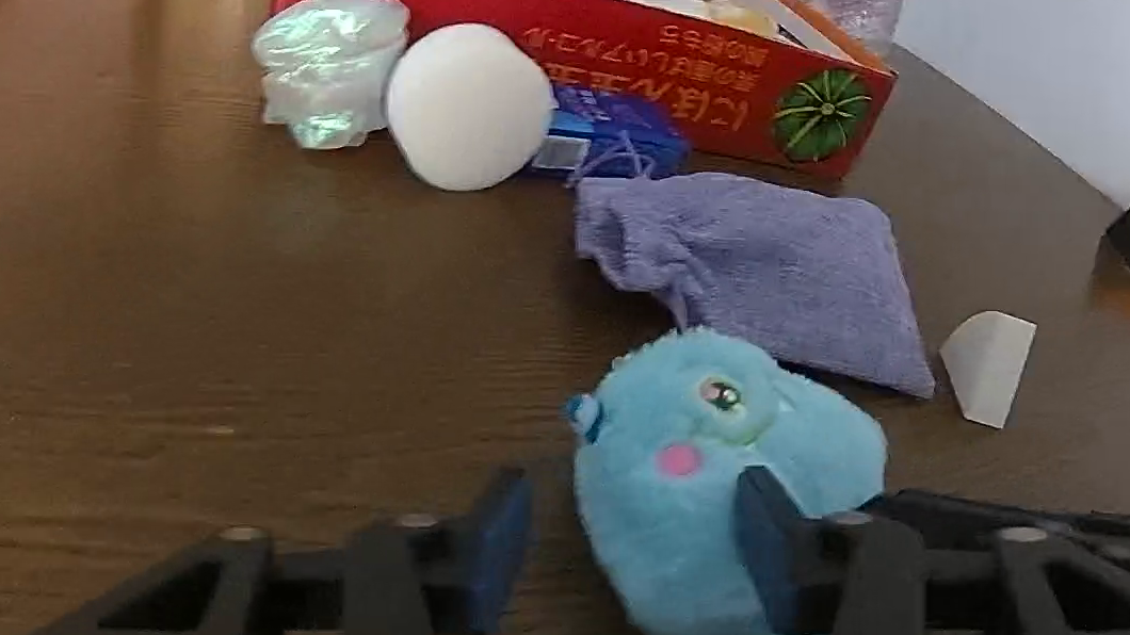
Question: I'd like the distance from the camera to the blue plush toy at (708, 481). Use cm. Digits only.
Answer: 16.3

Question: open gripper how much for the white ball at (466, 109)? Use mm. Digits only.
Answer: 60

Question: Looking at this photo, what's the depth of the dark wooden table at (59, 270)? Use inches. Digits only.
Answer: 7.7

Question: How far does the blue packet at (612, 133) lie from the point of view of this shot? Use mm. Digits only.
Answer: 335

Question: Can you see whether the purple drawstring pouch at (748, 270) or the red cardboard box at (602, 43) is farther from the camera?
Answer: red cardboard box

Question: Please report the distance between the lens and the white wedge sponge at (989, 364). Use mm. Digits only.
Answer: 286

